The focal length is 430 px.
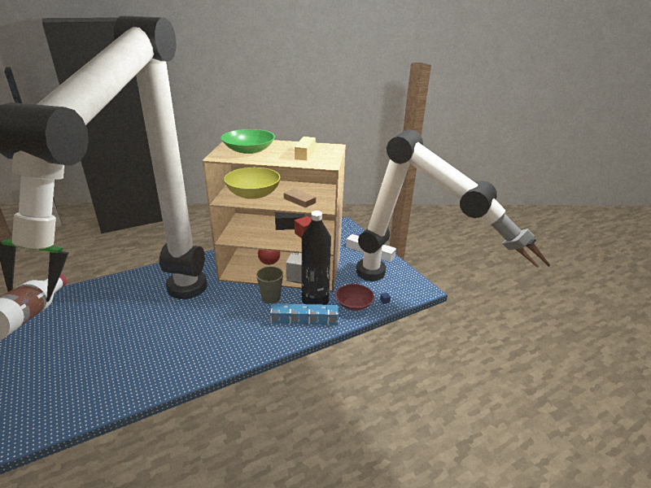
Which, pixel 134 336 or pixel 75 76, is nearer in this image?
pixel 75 76

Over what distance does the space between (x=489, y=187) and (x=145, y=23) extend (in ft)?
3.11

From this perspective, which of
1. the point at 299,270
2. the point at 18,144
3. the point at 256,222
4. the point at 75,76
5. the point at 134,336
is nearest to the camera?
the point at 18,144

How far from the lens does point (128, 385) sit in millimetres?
1078

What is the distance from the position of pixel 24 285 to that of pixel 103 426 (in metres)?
0.39

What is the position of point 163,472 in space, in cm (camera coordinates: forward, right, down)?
(181.4, -68.1, 96.1)

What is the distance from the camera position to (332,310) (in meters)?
1.28

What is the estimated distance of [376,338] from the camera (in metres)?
2.53

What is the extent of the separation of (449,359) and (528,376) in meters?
0.41

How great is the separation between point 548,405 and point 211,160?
199.8 centimetres

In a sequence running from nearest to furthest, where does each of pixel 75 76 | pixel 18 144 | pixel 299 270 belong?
pixel 18 144, pixel 75 76, pixel 299 270

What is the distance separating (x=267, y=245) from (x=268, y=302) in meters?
0.18

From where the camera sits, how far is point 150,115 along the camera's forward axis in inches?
43.48

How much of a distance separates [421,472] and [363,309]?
0.97 meters

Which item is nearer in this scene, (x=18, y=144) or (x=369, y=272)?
(x=18, y=144)

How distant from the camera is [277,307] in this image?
50.74 inches

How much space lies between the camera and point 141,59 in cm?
96.9

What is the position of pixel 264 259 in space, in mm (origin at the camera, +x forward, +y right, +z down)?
(1504, -214, 55)

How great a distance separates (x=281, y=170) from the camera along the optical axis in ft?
4.81

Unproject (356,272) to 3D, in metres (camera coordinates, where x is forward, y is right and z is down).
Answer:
(1.523, 0.107, 0.102)

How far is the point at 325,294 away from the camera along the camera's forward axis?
52.83 inches

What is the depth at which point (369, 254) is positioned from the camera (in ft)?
4.76
